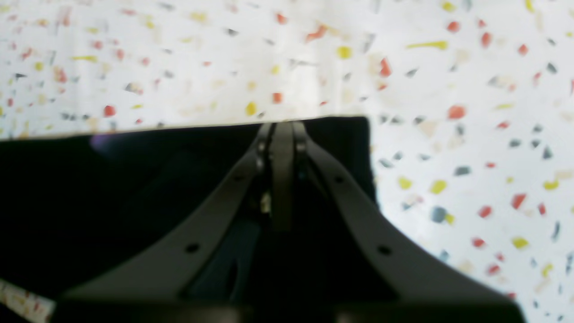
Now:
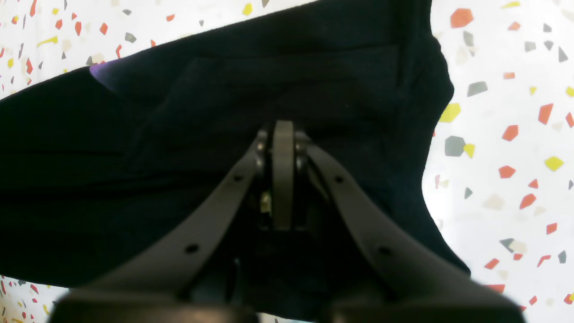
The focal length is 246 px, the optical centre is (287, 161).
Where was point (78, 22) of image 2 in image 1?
[122, 53]
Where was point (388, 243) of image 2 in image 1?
on the gripper
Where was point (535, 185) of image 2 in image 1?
[498, 256]
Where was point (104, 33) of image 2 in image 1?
[146, 67]
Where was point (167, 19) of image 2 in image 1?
[205, 66]
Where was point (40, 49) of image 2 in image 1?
[83, 69]
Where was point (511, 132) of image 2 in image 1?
[485, 210]
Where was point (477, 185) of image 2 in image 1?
[451, 249]
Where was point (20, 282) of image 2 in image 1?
hidden
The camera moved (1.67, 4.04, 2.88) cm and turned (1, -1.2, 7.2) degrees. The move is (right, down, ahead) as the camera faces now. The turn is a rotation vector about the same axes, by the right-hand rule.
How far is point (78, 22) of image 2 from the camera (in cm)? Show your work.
Same point in image 1: (122, 53)
Lens distortion: small
Corrected for the turn = (122, 53) rotated by (-1, 1.2, -7.2) degrees = (119, 80)
Disparity in y = 80 − 22 = 58 px
Pixels from centre = 80 − 161 = -81 px
Depth = (focal length × move down − pixels from centre × move ahead) / disparity = (246 × 4.04 − (-81) × 2.88) / 58 = (993.84 − (-233.28)) / 58 = 1227.12 / 58 = 21.2 cm
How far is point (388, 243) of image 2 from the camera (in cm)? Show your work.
Same point in image 1: it moves with the camera, so can't triangulate
Depth by eye ≈ 5.9 cm
